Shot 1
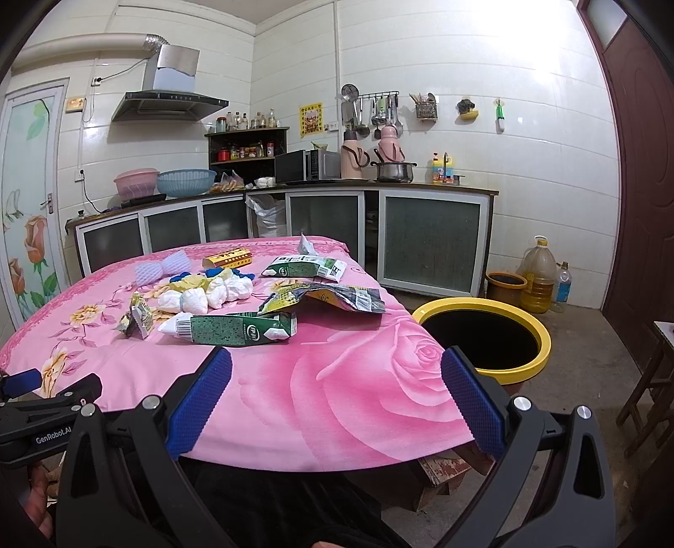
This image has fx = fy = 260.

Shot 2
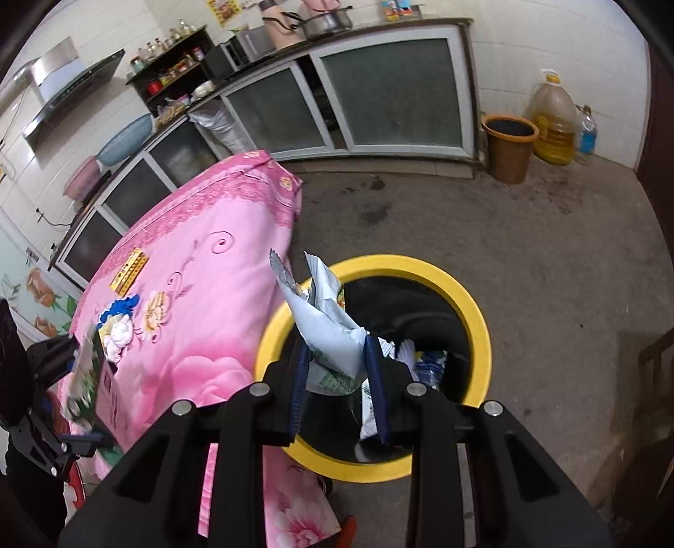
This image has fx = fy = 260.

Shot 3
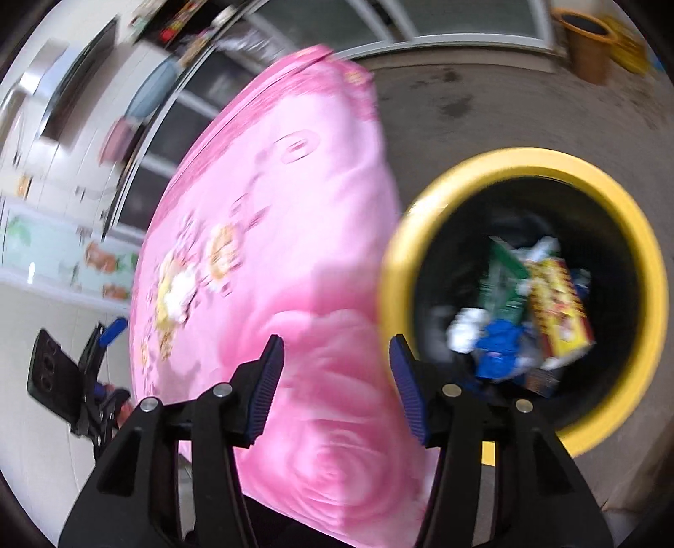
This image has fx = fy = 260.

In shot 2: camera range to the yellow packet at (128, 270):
1.5 feet
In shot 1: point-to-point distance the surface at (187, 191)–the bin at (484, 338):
6.4 feet
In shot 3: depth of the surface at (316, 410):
0.6 feet
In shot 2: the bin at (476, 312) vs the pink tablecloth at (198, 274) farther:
The pink tablecloth
